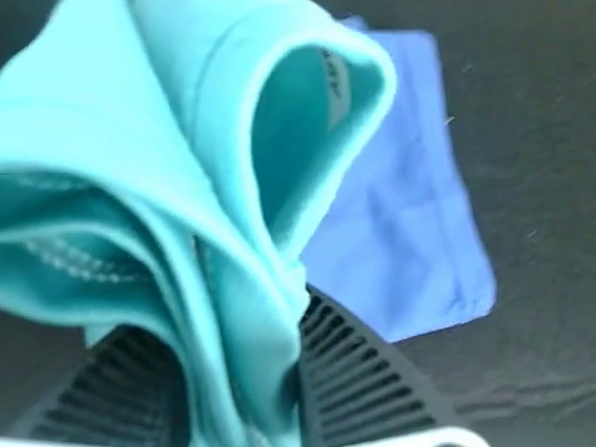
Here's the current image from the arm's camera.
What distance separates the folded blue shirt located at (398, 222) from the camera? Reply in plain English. Looking through the camera, the folded blue shirt located at (398, 222) is about 11.9 inches away.
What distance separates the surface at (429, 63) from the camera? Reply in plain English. Looking through the camera, the surface at (429, 63) is about 12.6 inches away.
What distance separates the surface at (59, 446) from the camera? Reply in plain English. Looking through the camera, the surface at (59, 446) is about 3.1 inches away.
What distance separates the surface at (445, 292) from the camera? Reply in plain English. Looking through the camera, the surface at (445, 292) is about 11.9 inches away.
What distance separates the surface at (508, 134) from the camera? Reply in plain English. Looking through the camera, the surface at (508, 134) is about 12.9 inches away.
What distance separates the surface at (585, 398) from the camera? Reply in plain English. Looking through the camera, the surface at (585, 398) is about 12.1 inches away.
